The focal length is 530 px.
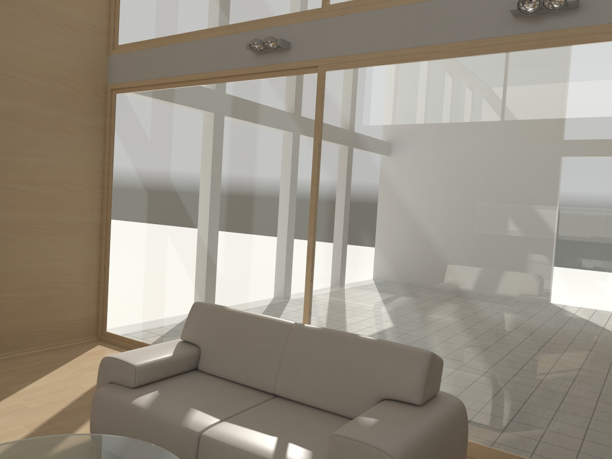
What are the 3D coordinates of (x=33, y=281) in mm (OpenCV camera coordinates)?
(-2594, 498, 5050)

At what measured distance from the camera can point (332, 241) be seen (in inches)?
158

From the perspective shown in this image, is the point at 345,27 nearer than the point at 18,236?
Yes

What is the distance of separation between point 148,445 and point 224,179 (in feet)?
8.45

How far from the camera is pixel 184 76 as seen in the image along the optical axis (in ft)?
16.1

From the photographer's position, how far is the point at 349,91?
155 inches

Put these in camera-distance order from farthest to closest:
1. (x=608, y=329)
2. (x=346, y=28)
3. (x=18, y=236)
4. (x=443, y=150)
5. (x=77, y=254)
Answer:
(x=77, y=254), (x=18, y=236), (x=346, y=28), (x=443, y=150), (x=608, y=329)

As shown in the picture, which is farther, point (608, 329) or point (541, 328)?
point (541, 328)

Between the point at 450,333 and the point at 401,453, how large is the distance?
1.41 m

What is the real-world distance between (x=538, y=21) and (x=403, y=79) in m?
0.90

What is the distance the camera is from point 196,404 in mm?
2965

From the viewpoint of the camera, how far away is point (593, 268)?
3051mm

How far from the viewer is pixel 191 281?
491 cm

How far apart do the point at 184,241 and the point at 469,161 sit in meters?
2.72

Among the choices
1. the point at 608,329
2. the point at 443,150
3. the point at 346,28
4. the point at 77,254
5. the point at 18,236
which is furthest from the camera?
the point at 77,254

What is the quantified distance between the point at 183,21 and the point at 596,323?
420 centimetres

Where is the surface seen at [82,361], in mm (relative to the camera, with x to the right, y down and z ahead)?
(-2072, 1223, 4920)

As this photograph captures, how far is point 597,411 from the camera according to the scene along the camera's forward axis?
9.99ft

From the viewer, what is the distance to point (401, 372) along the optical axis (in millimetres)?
2794

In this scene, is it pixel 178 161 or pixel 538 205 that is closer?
pixel 538 205

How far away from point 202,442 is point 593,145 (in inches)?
106

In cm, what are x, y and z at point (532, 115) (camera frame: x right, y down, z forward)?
(138, -69, 323)

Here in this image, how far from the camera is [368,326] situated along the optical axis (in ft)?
12.7
